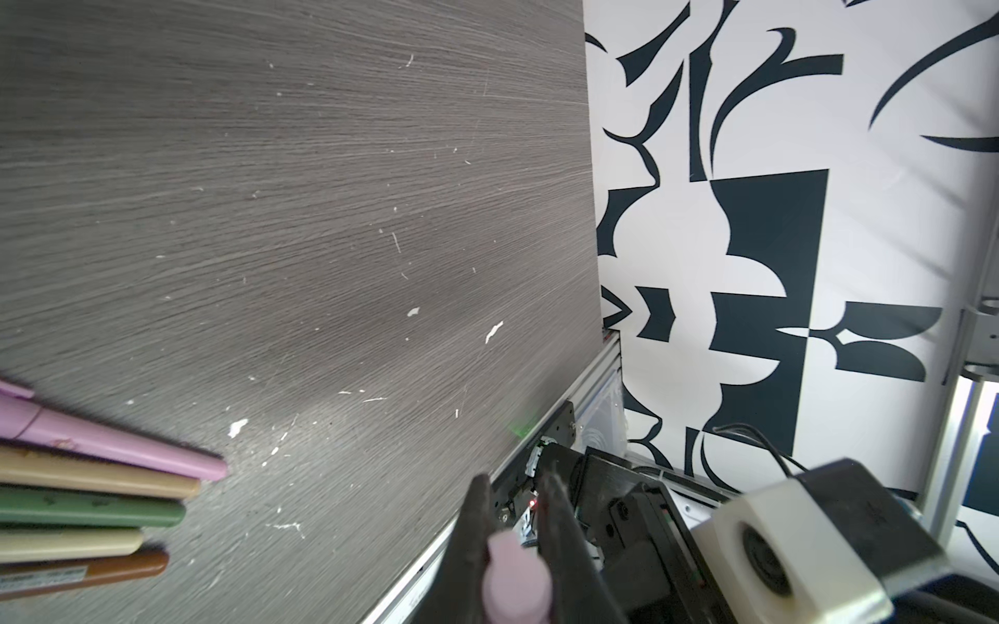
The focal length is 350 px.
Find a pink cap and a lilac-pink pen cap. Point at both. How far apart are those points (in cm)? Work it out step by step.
Pink cap: at (518, 577), depth ~ 6.3 cm
Lilac-pink pen cap: at (178, 462), depth ~ 18.2 cm
Offset in the image plane ~ 17.9 cm
Depth offset = 18.2 - 6.3 = 11.9 cm
Distance = sqrt(offset in the image plane**2 + depth offset**2) = sqrt(17.9**2 + 11.9**2) = 21.5 cm
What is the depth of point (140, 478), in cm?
17.2
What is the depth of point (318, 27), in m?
0.223
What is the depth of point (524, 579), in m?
0.062
